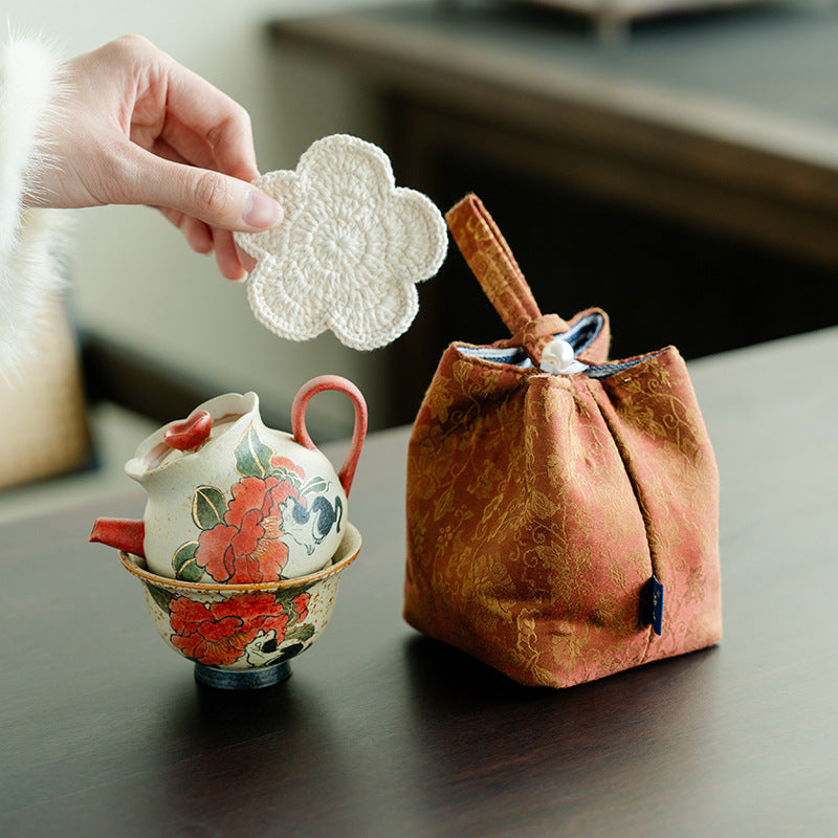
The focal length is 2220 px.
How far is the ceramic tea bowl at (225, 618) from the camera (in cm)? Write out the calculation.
Opposite edges: (123, 567), (361, 535)
Physical size: about 9.8 cm
Size in pixels = sqrt((361 - 123)^2 + (567 - 535)^2) = 240 px
Distance from the camera = focal length * physical size / size in pixels = 2220 * 9.8 / 240 = 90.7 cm
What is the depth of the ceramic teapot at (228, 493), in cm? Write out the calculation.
Opposite edges: (96, 520), (355, 472)
Physical size: about 10.7 cm
Size in pixels = sqrt((355 - 96)^2 + (520 - 472)^2) = 263 px
Distance from the camera = focal length * physical size / size in pixels = 2220 * 10.7 / 263 = 90.3 cm
